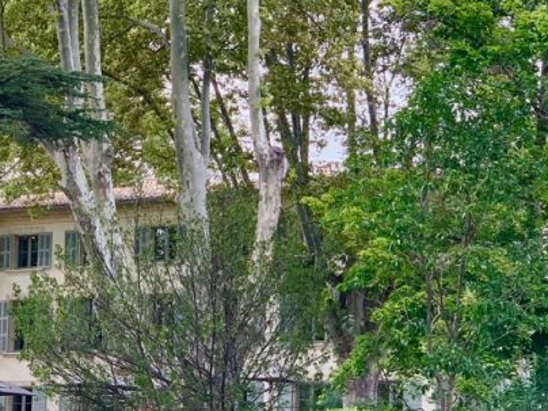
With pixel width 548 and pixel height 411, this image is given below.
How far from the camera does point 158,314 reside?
1278 cm

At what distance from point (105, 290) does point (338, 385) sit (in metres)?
4.39

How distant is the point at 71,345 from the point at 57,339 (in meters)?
0.15

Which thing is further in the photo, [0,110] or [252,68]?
[252,68]

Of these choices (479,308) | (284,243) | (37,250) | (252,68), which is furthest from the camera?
(37,250)

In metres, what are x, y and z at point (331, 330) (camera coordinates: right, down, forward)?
(1.21, 2.65, 27.96)

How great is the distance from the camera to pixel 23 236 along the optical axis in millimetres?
44157

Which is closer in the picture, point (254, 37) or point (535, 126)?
point (535, 126)

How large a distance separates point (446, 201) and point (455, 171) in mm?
292

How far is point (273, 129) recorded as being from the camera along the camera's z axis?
29710 millimetres

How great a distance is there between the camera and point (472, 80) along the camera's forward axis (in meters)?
13.5

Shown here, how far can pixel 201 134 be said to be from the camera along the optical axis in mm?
22069

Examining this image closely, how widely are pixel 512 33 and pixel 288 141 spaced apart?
24.1 ft

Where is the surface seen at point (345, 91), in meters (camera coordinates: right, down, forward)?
(1.49, -2.42, 28.03)

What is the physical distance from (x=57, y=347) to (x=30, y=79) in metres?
2.83

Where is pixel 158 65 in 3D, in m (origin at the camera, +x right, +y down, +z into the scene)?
(-2.44, -2.94, 27.32)

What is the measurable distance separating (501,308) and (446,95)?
85.5 inches

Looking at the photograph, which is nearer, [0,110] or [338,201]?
[0,110]

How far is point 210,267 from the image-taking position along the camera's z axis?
12.6 m

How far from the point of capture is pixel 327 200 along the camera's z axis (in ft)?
78.9

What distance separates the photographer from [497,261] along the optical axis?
11381 millimetres

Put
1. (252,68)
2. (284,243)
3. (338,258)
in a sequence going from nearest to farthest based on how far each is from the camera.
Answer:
(284,243)
(252,68)
(338,258)

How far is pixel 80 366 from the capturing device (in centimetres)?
1300
